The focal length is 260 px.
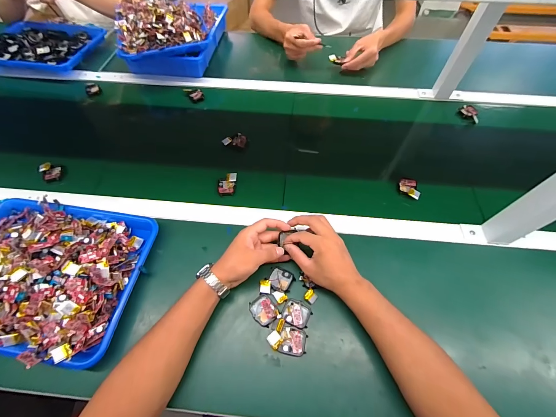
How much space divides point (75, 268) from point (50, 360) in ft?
0.427

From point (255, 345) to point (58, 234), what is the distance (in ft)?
1.279

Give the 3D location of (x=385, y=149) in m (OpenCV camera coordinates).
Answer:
(0.487, -0.267, 1.165)

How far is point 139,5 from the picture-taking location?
732 mm

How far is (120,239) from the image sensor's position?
0.459m

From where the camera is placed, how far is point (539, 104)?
585mm

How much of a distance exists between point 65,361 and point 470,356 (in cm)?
59.8

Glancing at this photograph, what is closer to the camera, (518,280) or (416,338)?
(416,338)

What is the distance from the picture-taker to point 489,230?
0.480 m

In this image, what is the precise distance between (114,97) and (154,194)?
0.592m

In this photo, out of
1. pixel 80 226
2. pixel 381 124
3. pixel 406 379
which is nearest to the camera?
pixel 406 379

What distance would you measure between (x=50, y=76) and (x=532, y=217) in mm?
1171

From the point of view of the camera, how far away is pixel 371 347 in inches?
15.53

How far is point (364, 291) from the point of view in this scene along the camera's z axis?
0.382m

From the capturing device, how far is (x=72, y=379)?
590 millimetres

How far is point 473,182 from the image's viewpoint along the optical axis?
0.587 m

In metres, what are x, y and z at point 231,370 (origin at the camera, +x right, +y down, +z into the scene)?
(-0.069, 0.240, 0.384)

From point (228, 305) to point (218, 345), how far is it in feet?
0.197

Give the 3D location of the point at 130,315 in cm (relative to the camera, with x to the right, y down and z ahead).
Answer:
(-24.2, 17.6, 42.4)

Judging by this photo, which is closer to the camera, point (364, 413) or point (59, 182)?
point (364, 413)

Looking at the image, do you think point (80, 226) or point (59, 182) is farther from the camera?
point (59, 182)

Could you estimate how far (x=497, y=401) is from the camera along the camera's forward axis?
0.371 metres

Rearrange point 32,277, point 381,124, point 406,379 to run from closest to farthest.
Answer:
1. point 406,379
2. point 32,277
3. point 381,124
